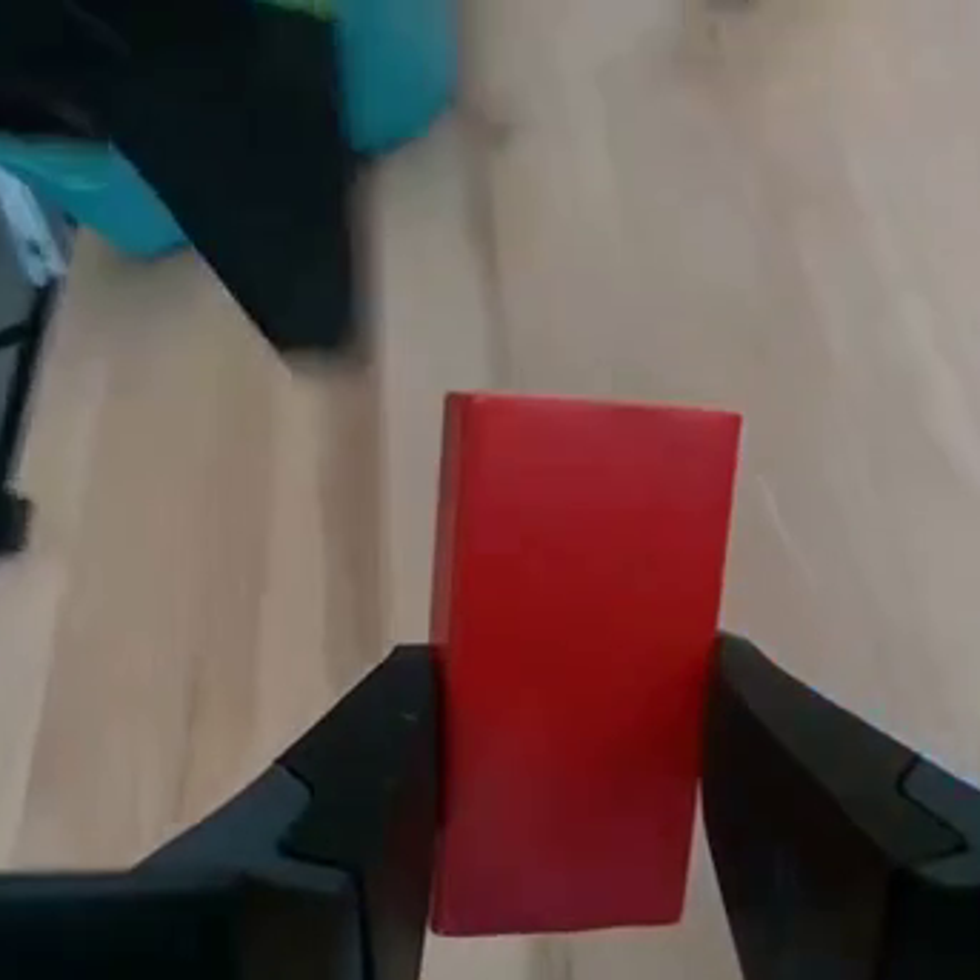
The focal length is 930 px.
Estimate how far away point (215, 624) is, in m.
0.306
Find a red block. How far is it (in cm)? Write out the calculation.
Position in the image: (584, 484)
Edge pixels: (555, 929), (594, 405)
Size in the image = sqrt((594 - 555)**2 + (929 - 405)**2) = 525 px
Real size ~ 6.0 cm
Depth = focal length * real size / size in the image = 930 * 6.0 / 525 = 10.6 cm
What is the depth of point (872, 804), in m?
0.067
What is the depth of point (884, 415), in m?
0.239
